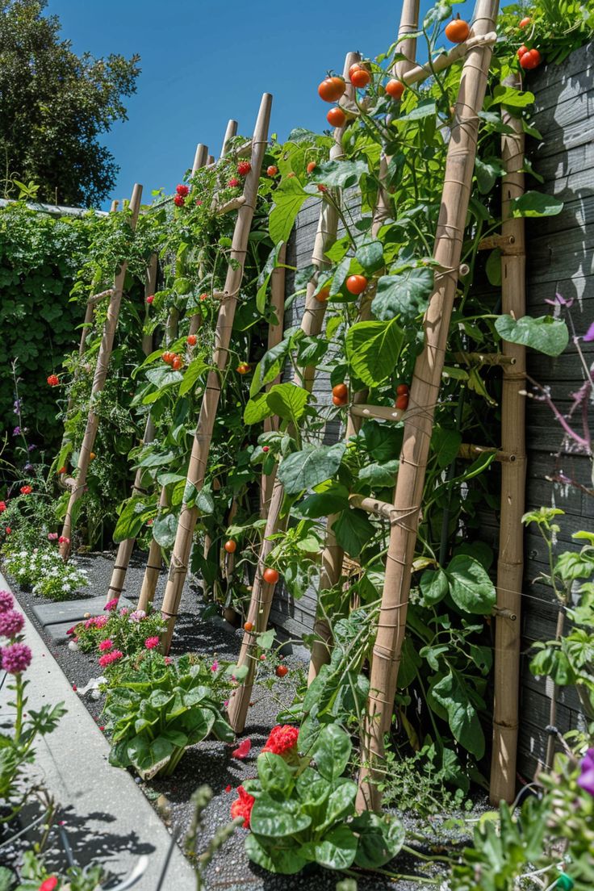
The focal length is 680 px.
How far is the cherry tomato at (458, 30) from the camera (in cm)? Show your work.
Edge pixels: (457, 18), (457, 44)
True size ≈ 5.8 cm
Apparent size = 44 - 18 = 26 px
Distance from the camera = focal length * true size / apparent size = 680 * 5.8 / 26 = 151.7 cm
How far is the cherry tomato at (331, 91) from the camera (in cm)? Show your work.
Edge pixels: (317, 89), (345, 89)
True size ≈ 6.6 cm
Apparent size = 345 - 317 = 28 px
Distance from the camera = focal length * true size / apparent size = 680 * 6.6 / 28 = 160.3 cm
